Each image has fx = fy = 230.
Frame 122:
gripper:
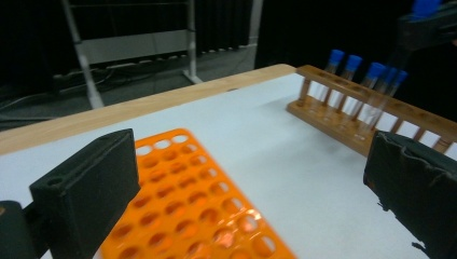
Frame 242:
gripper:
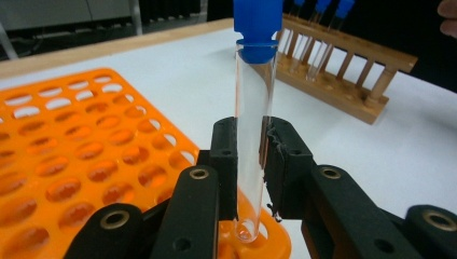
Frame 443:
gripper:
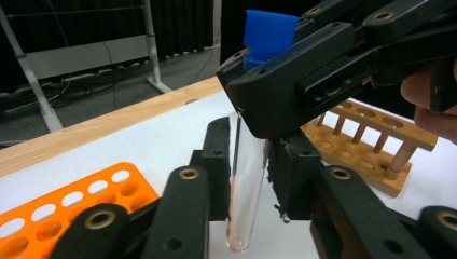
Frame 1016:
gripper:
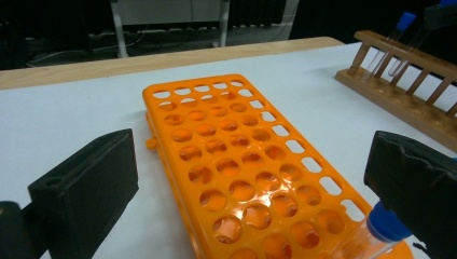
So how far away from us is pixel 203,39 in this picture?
208 cm from the camera.
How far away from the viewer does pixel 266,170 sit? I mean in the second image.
Roughly 9 cm.
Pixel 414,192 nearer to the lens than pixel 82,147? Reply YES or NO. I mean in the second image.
NO.
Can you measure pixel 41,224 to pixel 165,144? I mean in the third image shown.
approx 18 cm
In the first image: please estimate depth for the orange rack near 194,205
I'd estimate 21 cm.
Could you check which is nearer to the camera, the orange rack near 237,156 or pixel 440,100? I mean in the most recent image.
It looks like the orange rack near 237,156 is nearer.
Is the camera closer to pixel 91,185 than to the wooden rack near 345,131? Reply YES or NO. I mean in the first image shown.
YES.
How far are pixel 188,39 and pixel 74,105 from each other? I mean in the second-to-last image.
Just about 129 cm.
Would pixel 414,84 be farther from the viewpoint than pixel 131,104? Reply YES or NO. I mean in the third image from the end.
YES.
